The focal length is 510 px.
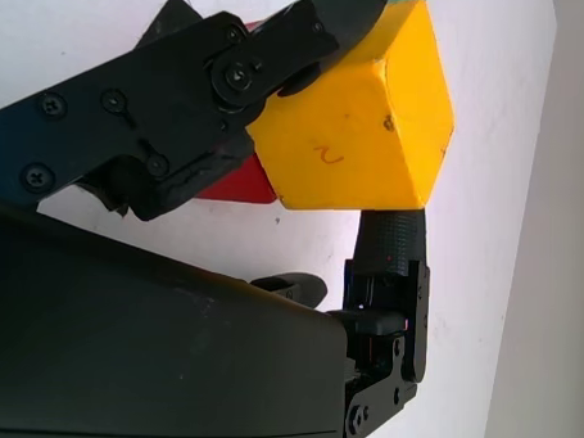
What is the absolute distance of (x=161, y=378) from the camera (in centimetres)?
6.6

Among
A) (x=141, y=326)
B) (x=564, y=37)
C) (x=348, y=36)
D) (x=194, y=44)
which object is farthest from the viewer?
(x=564, y=37)

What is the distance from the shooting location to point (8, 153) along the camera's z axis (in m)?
0.067

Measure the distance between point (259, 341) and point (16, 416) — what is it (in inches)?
1.41

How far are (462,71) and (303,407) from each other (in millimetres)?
419

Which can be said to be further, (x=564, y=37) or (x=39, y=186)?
(x=564, y=37)

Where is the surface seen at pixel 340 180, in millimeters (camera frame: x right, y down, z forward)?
(14, -11, 144)

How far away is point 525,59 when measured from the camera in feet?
2.065

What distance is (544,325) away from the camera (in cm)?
60.4

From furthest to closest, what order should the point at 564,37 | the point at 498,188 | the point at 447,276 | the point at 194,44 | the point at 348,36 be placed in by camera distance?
the point at 564,37
the point at 498,188
the point at 447,276
the point at 348,36
the point at 194,44

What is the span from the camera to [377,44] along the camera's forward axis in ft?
0.370

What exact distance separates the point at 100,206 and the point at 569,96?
0.735 metres

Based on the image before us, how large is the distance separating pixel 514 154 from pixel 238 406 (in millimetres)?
618

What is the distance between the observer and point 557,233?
64.3 centimetres

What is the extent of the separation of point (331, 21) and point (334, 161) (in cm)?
4.5

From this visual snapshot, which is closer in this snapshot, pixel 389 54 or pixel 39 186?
pixel 39 186

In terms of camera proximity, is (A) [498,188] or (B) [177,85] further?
(A) [498,188]

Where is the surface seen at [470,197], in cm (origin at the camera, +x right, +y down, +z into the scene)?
(17.5, -2.2, 48.9)

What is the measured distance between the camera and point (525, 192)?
0.672 m

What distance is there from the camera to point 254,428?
3.10 inches

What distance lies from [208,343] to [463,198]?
0.437 m

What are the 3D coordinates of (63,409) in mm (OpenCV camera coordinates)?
(-25, 21, 56)

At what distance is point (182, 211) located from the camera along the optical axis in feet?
0.636
